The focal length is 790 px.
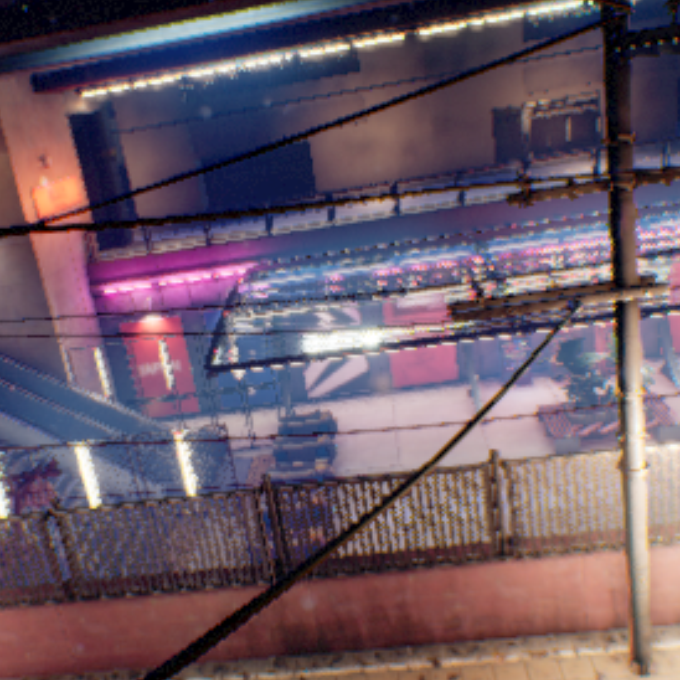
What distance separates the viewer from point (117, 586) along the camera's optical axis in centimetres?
905

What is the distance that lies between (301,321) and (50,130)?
12.2 m

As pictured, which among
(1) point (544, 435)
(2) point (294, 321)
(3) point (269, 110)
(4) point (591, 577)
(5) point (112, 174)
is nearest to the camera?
(4) point (591, 577)

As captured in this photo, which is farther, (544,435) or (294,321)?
(294,321)

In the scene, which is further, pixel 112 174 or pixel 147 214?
pixel 147 214

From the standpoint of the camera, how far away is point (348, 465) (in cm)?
2732

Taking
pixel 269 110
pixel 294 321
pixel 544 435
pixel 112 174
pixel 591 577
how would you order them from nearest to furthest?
pixel 591 577 → pixel 544 435 → pixel 294 321 → pixel 112 174 → pixel 269 110

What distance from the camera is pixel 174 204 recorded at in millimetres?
51451

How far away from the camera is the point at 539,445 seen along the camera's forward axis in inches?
1057

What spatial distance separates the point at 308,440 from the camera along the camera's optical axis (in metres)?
26.8

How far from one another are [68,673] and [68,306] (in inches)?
853

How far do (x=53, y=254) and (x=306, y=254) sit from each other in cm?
961

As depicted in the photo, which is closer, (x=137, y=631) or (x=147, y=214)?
(x=137, y=631)

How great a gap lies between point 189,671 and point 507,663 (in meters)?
3.66

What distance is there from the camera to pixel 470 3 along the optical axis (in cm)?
2789

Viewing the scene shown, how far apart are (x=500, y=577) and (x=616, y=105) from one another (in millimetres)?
5083

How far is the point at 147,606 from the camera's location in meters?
9.17

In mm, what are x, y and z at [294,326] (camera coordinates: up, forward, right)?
(539, 32139, -1995)

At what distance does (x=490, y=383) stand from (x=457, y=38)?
25.3 m

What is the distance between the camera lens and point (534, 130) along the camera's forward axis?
5197cm

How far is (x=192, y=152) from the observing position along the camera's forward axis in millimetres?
50434

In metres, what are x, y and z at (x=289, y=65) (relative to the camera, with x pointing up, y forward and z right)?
(17.16, 49.81, -3.40)

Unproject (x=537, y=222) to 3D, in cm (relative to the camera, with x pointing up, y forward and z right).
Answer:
(443, 3068, 728)
